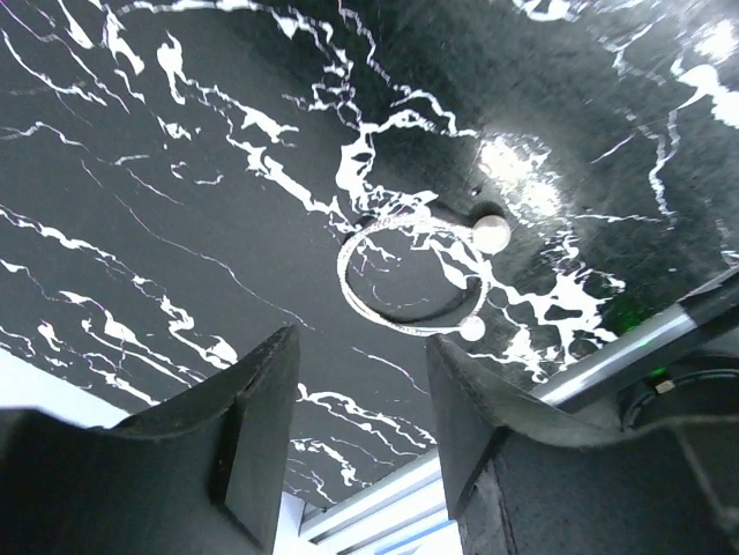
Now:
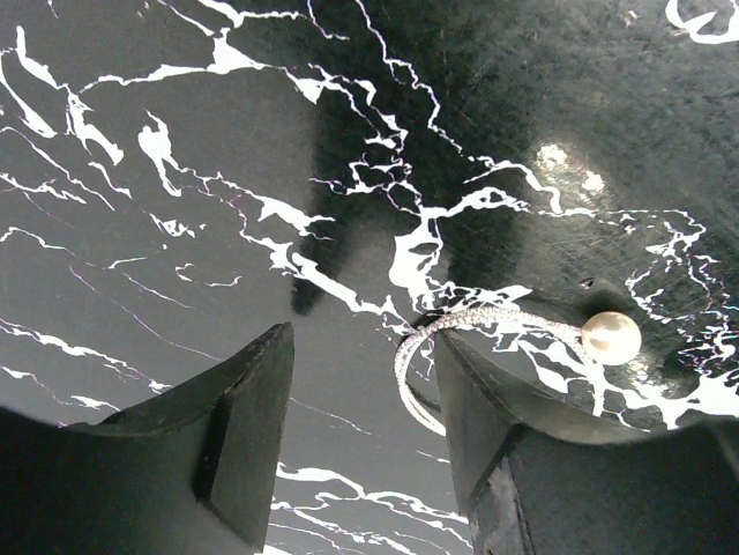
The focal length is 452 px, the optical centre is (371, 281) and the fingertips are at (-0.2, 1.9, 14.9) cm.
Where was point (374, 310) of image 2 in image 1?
[323, 209]
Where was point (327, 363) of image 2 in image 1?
[284, 258]
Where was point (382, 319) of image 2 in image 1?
[329, 217]
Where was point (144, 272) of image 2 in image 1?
[145, 168]
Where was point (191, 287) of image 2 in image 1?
[181, 184]
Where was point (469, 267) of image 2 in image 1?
[393, 174]
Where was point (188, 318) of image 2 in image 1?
[175, 213]
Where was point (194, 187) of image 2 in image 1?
[195, 97]
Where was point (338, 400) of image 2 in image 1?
[290, 295]
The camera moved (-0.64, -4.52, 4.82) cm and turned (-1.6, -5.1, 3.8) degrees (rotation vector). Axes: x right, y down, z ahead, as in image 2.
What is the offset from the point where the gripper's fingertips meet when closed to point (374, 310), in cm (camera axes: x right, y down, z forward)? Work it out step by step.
Same point in image 1: (323, 209)
Lens distortion: small
Corrected for the turn = (323, 209) rotated by (1.6, 5.1, -3.8) degrees = (358, 198)
Disparity in y = 198 − 310 = -112 px
Pixels from centre = 198 − 281 = -83 px
Depth = (focal length × move down − pixels from centre × move ahead) ÷ disparity = (452 × (-4.52) − (-83) × 4.82) ÷ (-112) = (-2043.04 − (-400.06)) ÷ (-112) = -1642.98 ÷ (-112) = 14.7 cm
Right of the camera = (x − centre x) × depth ÷ focal length = (374 − 371) × 14.7 ÷ 452 = 0.1 cm
Down from the camera = (y − centre y) × depth ÷ focal length = (310 − 281) × 14.7 ÷ 452 = 0.9 cm
Offset = (right, down, depth) − fingertips = (0.1, 0.9, 14.7) − (-0.2, 1.9, 14.9) = (0.3, -1.0, -0.2) cm
Is that point where the fingertips would close? maybe
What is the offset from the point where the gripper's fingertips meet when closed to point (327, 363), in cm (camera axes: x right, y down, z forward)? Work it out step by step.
Same point in image 1: (284, 258)
Lens distortion: small
Corrected for the turn = (284, 258) rotated by (1.6, 5.1, -3.8) degrees = (323, 250)
Disparity in y = 250 − 363 = -113 px
Pixels from centre = 250 − 281 = -31 px
Depth = (focal length × move down − pixels from centre × move ahead) ÷ disparity = (452 × (-4.52) − (-31) × 4.82) ÷ (-113) = (-2043.04 − (-149.42)) ÷ (-113) = -1893.62 ÷ (-113) = 16.8 cm
Right of the camera = (x − centre x) × depth ÷ focal length = (327 − 371) × 16.8 ÷ 452 = -1.6 cm
Down from the camera = (y − centre y) × depth ÷ focal length = (363 − 281) × 16.8 ÷ 452 = 3.0 cm
Offset = (right, down, depth) − fingertips = (-1.6, 3.0, 16.8) − (-0.2, 1.9, 14.9) = (-1.4, 1.1, 1.9) cm
Is that point where the fingertips would close? no
